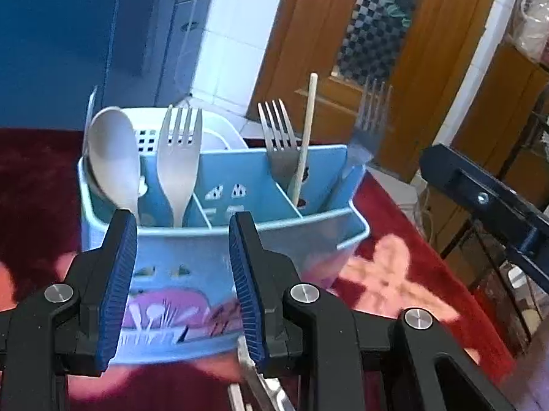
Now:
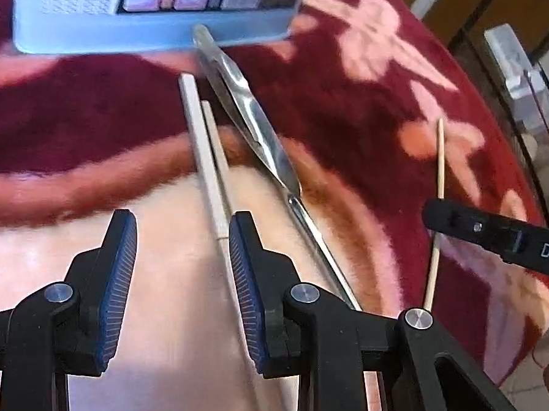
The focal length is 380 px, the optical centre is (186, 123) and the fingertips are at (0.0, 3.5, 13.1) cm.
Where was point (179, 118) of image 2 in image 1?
out of view
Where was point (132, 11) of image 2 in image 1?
[190, 340]
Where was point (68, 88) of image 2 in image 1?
[140, 401]
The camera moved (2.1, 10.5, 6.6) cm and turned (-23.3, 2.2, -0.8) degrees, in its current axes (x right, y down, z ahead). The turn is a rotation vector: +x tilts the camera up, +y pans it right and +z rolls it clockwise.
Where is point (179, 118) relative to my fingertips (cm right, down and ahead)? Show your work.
In image 1: out of view, so can't triangulate
Depth by eye ≈ 18.9 cm
Right of the camera = (x - centre x) * depth / focal length = (179 - 186) * 18.9 / 380 = -0.3 cm
Down from the camera = (y - centre y) * depth / focal length = (118 - 123) * 18.9 / 380 = -0.2 cm
From the fingertips = (right, down, depth) - fingertips = (-0.3, -0.2, 18.9) - (0.0, 3.5, 13.1) = (-0.3, -3.7, 5.8) cm
If I closed now, would that point be between the fingertips? no
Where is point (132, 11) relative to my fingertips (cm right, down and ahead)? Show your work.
In image 1: (190, 340)
Lens distortion: too large to triangulate
Depth by eye ≈ 19.7 cm
Right of the camera ≈ -2.9 cm
Down from the camera ≈ -6.0 cm
From the fingertips = (right, down, depth) - fingertips = (-2.9, -6.0, 19.7) - (0.0, 3.5, 13.1) = (-2.9, -9.5, 6.6) cm
If I closed now, would that point be between the fingertips? no
